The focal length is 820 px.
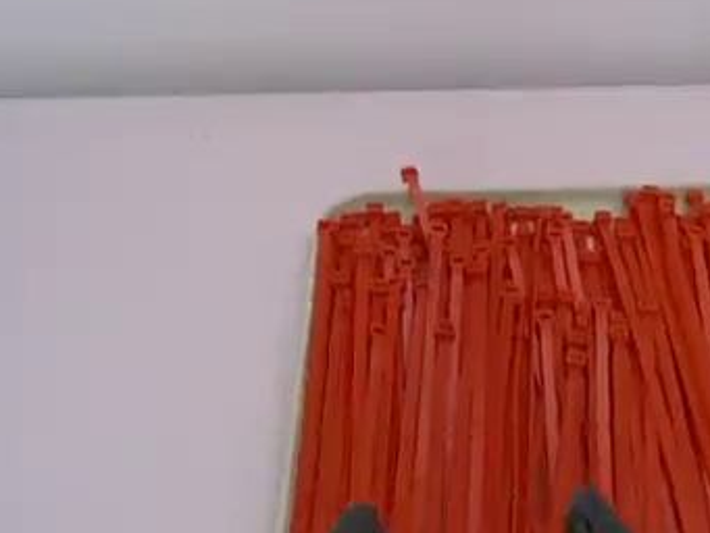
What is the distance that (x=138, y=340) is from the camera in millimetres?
413

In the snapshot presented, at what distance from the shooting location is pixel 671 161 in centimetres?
48.4

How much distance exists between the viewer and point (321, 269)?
1.379ft

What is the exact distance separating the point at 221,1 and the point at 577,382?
35.4cm

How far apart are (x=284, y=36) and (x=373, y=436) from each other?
323 mm

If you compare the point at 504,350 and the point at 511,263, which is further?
the point at 511,263

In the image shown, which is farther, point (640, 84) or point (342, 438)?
point (640, 84)

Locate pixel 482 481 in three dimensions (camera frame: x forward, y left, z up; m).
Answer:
(0.329, -0.052, -0.088)

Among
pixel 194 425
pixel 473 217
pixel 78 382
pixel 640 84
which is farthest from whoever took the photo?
pixel 640 84

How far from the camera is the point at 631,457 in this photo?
329 mm

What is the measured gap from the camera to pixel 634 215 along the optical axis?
0.433 meters

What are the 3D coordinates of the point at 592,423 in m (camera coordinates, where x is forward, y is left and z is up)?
(0.341, -0.102, -0.068)

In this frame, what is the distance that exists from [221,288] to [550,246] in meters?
0.173

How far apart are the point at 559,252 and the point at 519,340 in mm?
65

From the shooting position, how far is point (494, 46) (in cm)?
55.9

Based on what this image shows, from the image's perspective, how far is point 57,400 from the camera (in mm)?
390

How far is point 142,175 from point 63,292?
0.327 ft

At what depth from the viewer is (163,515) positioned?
0.342 m

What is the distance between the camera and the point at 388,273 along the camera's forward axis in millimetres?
415

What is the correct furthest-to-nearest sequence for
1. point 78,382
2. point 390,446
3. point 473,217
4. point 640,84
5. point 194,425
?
1. point 640,84
2. point 473,217
3. point 78,382
4. point 194,425
5. point 390,446

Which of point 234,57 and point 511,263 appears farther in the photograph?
point 234,57

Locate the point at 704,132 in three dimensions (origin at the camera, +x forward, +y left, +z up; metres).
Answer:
(0.504, -0.228, 0.088)
